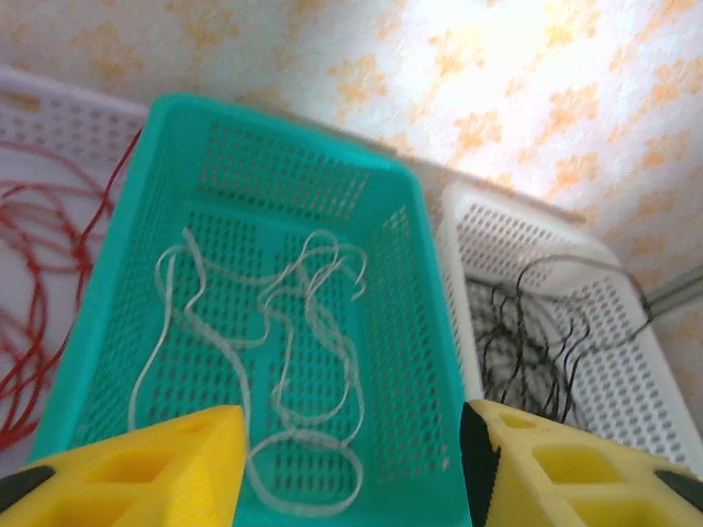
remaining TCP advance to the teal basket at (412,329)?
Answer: 0.245m
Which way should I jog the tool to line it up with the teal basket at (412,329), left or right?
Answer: Right
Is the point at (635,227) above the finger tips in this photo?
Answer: Yes
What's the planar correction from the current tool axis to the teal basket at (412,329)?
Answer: Right by 0.053m, down by 0.143m
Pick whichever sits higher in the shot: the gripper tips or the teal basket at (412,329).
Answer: The teal basket at (412,329)
